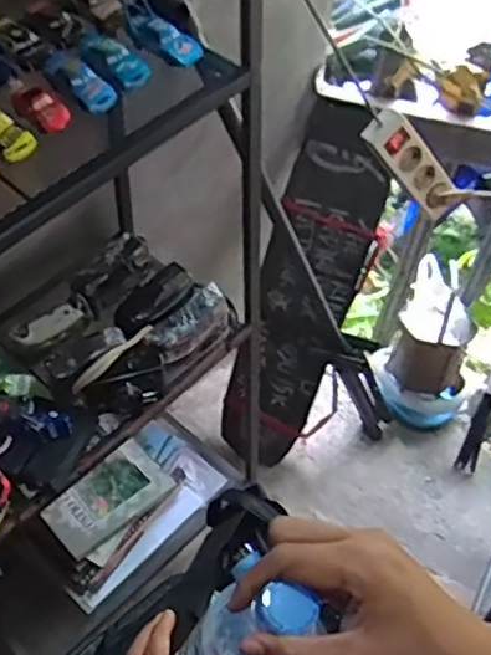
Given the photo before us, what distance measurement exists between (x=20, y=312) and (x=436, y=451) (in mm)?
1130

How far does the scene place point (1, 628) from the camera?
3.875ft

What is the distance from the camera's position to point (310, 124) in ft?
4.819

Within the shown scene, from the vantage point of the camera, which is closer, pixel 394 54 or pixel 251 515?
pixel 251 515

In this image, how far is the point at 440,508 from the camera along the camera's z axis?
5.453 feet

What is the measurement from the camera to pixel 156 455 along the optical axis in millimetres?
1332

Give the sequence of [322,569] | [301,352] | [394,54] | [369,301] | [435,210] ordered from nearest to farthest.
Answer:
[322,569]
[435,210]
[394,54]
[301,352]
[369,301]

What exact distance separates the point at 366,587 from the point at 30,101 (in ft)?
1.912

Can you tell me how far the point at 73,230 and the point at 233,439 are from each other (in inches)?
29.57

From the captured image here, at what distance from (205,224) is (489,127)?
1.767ft

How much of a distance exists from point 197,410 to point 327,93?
2.486 ft

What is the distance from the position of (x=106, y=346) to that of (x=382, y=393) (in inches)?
39.34

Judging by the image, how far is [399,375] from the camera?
5.689ft

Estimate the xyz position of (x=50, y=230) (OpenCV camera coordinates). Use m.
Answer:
(-0.298, -0.139, 1.082)

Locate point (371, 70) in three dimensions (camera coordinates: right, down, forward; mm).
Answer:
(223, -454, 1413)

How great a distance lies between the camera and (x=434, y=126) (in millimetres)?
1449

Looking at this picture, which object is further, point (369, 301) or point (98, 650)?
point (369, 301)

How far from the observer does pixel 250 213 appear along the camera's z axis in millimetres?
933

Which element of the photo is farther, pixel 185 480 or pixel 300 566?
pixel 185 480

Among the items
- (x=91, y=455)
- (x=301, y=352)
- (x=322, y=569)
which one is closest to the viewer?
(x=322, y=569)

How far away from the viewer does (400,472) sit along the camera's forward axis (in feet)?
5.504

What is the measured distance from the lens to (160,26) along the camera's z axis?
794mm

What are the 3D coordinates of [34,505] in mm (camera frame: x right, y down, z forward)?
(-276, 233, 871)
